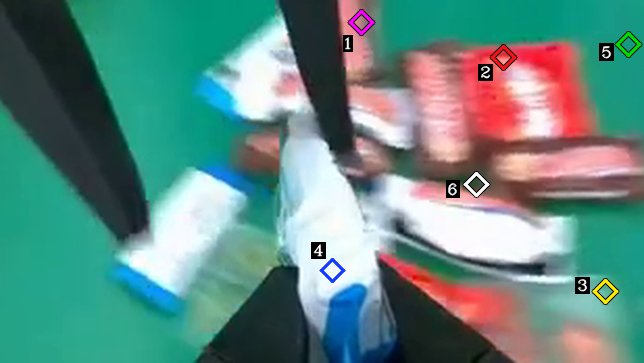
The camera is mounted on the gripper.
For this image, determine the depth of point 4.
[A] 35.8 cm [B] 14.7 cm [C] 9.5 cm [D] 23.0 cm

C

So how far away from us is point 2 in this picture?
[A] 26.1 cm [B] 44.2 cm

B

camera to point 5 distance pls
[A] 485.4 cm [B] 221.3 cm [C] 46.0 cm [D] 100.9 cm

C

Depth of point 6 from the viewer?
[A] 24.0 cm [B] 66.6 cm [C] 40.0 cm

C

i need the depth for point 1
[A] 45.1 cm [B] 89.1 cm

A

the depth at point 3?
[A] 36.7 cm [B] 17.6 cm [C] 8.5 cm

A

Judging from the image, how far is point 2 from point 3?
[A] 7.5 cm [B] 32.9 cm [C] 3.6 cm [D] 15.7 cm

D

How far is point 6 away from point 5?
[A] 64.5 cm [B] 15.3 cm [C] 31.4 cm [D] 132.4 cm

B

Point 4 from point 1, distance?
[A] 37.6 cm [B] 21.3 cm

A

